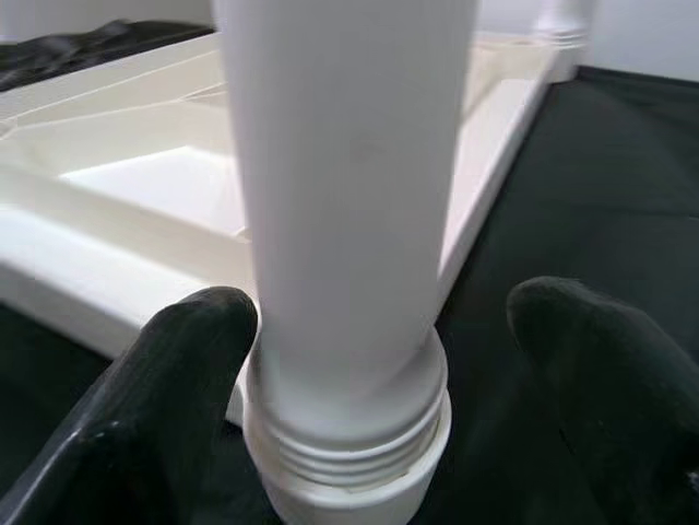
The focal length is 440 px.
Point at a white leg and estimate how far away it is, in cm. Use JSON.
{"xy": [564, 22], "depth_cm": 42.8}
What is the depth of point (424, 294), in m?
0.082
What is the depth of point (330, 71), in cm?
5.7
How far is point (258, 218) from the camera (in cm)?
7.4
